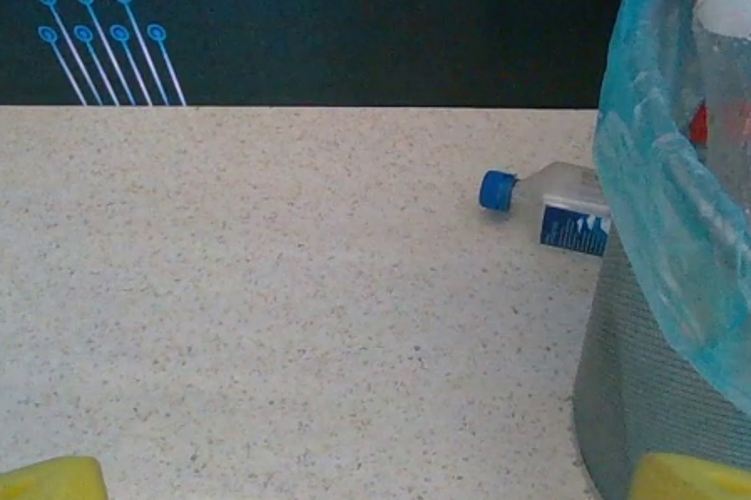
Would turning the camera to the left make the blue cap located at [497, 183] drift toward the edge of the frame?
yes
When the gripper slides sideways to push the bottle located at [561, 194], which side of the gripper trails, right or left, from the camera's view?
left
